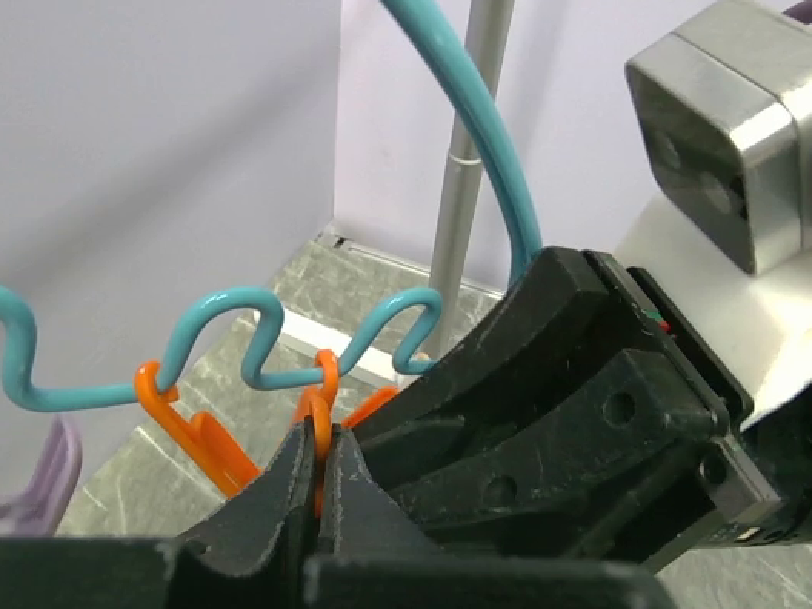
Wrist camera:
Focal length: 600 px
how far is the hand from the orange clip located at (320, 428) at the finger tips
13 millimeters
